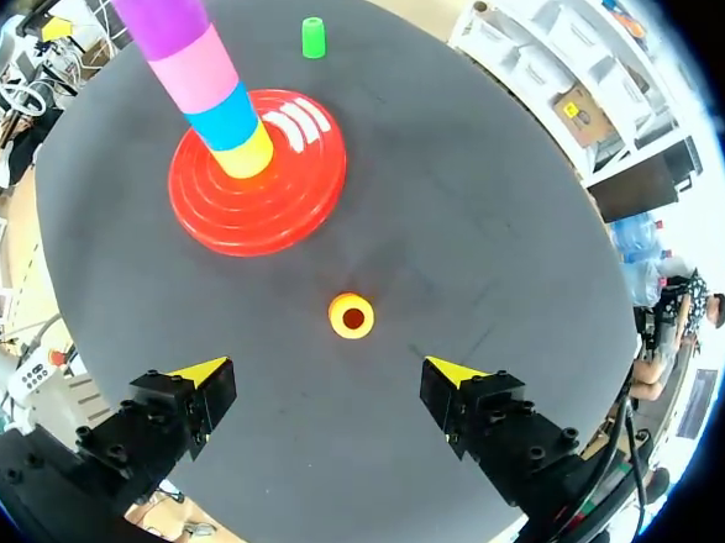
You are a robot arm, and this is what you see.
Behind point <490, 394>, at a greater camera distance, sits point <143, 231>, by 130 mm.
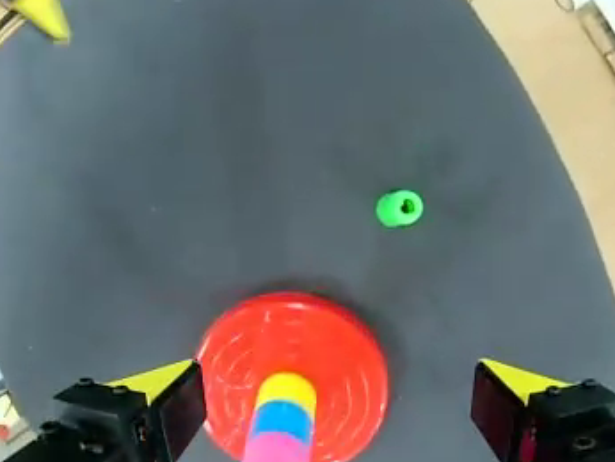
Behind point <555, 345>, at a greater camera distance, sits point <601, 16>, by 632 mm.
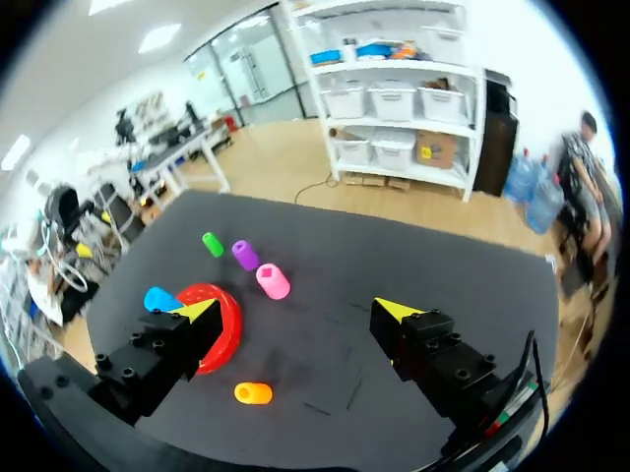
Behind point <396, 239>, at a greater camera distance, sits point <373, 157>, by 1159 mm.
